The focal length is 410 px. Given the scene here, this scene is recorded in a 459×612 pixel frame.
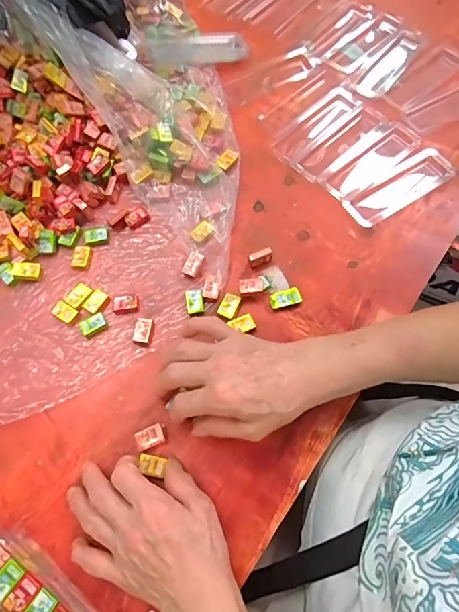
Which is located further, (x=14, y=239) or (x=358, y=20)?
(x=358, y=20)

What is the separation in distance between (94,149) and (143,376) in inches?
10.82

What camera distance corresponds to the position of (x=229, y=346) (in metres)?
0.345

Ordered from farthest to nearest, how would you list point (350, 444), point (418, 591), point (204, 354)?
point (350, 444), point (204, 354), point (418, 591)

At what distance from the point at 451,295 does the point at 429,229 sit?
0.387m

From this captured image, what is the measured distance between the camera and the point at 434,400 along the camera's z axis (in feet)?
1.283

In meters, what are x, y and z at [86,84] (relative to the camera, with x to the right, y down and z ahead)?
(-0.159, -0.247, 0.457)

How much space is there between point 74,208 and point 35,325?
13.6 cm

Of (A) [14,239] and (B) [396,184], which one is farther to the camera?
(B) [396,184]

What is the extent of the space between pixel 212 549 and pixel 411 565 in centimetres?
13.7

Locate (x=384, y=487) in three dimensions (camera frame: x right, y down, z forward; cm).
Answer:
(12.5, 14.6, 33.1)

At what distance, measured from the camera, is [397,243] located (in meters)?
0.454

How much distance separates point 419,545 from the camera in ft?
0.843

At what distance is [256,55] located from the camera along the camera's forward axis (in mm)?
564

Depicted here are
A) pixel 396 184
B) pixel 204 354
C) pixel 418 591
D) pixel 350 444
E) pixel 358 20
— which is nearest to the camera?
pixel 418 591

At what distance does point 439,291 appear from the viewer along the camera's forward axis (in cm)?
79.7

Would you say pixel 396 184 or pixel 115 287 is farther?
pixel 396 184

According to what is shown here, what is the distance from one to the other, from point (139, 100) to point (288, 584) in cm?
53.3

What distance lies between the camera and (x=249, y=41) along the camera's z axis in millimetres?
568

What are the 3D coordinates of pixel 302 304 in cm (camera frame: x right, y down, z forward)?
(7.6, -0.1, 42.6)

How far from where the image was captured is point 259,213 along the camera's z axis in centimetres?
47.3

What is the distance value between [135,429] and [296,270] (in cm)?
22.9

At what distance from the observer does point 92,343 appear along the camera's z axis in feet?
1.370
